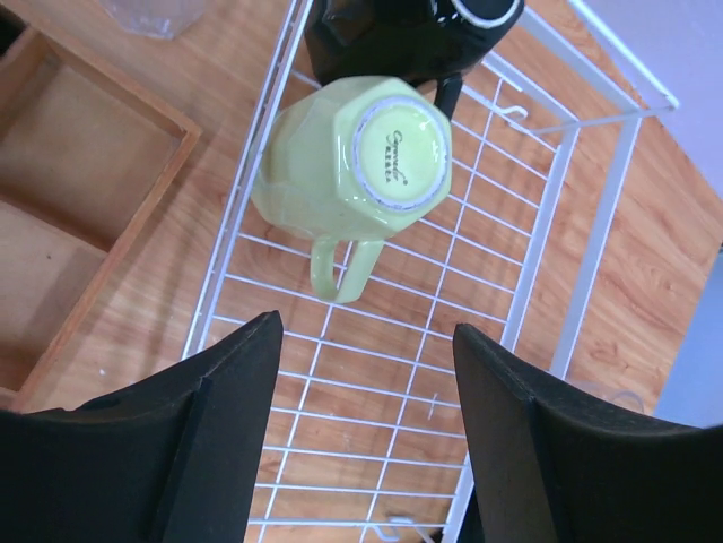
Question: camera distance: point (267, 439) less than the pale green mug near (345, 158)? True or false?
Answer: false

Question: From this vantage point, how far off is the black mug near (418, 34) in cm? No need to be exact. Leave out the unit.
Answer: 20

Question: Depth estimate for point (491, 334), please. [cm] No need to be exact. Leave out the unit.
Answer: 44

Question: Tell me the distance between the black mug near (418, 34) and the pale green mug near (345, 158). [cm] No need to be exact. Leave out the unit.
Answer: 8

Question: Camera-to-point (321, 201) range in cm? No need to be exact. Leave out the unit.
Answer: 20

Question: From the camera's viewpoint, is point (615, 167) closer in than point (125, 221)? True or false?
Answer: false

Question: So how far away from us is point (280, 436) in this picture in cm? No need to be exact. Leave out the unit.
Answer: 35

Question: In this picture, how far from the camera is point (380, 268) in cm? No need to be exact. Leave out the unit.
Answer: 37

